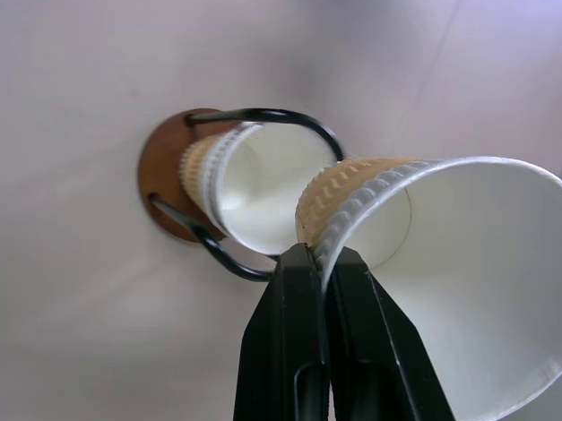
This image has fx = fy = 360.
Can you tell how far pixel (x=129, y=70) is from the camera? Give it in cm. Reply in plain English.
From where the picture was taken, pixel (x=129, y=70) is about 24.3 centimeters away.
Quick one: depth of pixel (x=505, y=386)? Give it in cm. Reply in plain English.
The distance between the lens and pixel (x=505, y=386) is 9.7 centimeters.
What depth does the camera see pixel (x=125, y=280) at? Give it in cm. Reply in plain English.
The depth of pixel (x=125, y=280) is 26.9 centimeters.
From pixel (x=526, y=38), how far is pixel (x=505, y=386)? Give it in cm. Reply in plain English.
In the real scene, pixel (x=526, y=38) and pixel (x=505, y=386) are separated by 57.3 centimeters, point to point.
